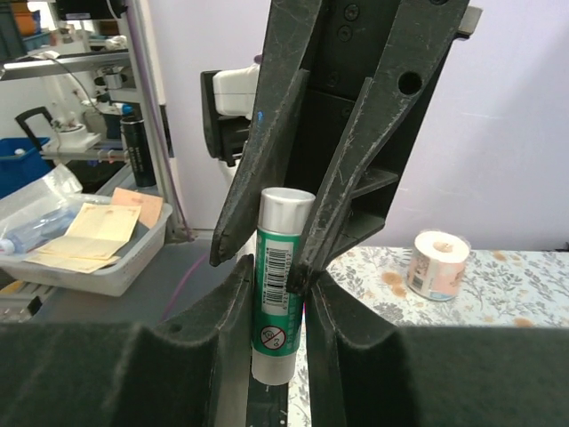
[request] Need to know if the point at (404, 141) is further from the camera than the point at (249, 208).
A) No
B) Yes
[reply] B)
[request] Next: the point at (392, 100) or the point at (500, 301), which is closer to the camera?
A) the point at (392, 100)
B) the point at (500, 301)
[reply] A)
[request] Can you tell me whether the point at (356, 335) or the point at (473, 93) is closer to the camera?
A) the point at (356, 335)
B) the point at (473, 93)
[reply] A)
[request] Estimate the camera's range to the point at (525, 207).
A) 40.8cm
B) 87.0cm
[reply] B)
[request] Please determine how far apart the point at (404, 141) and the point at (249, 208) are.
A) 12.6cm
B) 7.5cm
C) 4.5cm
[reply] B)
